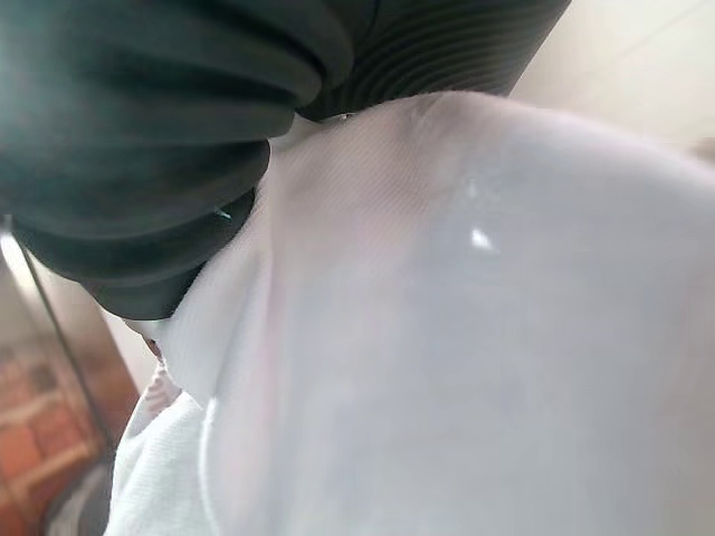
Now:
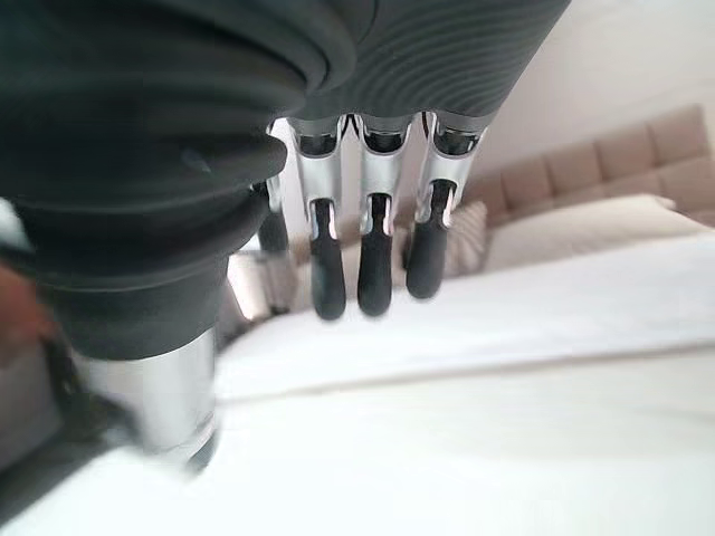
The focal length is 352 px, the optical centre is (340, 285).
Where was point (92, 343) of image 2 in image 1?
on the gripper
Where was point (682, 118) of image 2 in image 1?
out of view
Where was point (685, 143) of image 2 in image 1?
out of view
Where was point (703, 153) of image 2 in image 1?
out of view
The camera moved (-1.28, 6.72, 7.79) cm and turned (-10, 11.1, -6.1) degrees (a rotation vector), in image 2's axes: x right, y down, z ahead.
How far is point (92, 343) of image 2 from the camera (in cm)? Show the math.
Same point in image 1: it moves with the camera, so can't triangulate
Estimated depth ~ 8.8 cm
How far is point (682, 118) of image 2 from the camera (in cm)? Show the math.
Same point in image 1: out of view, so can't triangulate
Estimated depth ~ 90.1 cm
